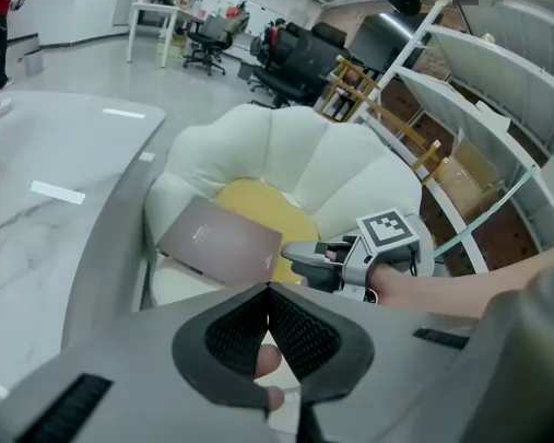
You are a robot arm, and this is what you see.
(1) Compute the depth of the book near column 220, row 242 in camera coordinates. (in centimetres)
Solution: About 32.6 centimetres.
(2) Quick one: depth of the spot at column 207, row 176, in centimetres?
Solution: About 40.3 centimetres.
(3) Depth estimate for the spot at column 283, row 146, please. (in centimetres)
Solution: About 53.5 centimetres.
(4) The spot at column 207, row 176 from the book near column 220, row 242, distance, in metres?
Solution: About 0.190 metres.
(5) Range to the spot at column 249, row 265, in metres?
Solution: About 0.324 metres.
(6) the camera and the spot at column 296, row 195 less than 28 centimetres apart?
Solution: No.
